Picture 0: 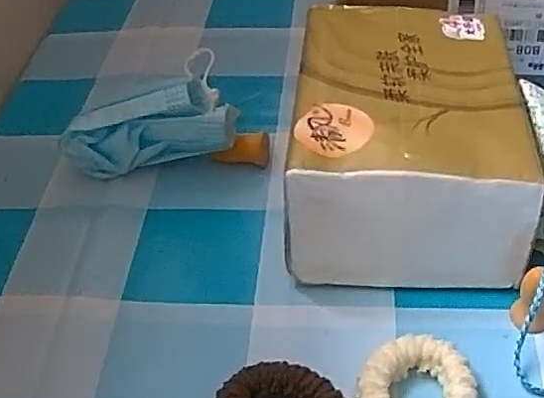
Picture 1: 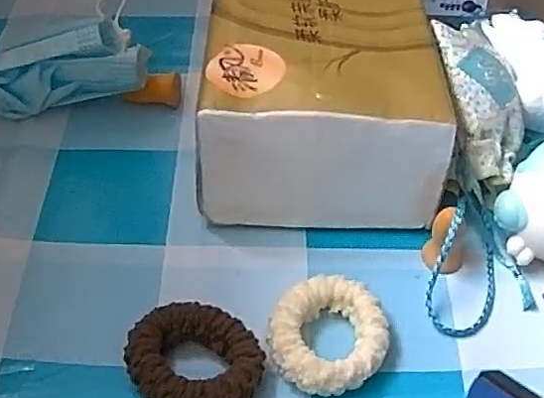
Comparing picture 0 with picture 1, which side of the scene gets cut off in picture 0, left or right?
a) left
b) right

b

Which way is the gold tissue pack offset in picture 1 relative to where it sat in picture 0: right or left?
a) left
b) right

a

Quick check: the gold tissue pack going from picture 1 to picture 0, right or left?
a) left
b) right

b

